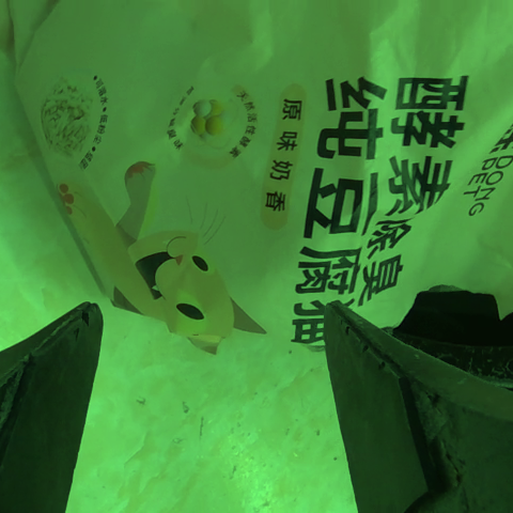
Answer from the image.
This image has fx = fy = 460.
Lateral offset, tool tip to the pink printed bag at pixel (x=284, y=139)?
1.0in right
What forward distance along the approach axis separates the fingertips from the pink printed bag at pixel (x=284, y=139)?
roughly 2.2in
